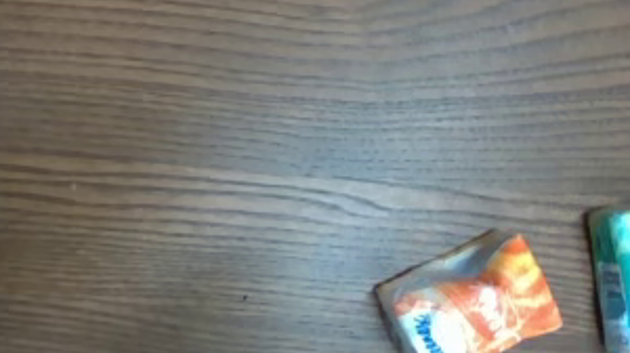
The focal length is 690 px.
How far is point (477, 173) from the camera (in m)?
0.354
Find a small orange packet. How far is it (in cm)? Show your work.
Position in the image: (471, 303)
Edge pixels: (398, 345), (538, 269)
Apparent span = √((538 − 398)² + (345 − 269)²) = 159 px
True span ≈ 7.6 cm
Depth = focal length × true span ÷ apparent span = 690 × 7.6 ÷ 159 = 33.0 cm
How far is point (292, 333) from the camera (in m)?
0.341
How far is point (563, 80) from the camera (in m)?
0.361
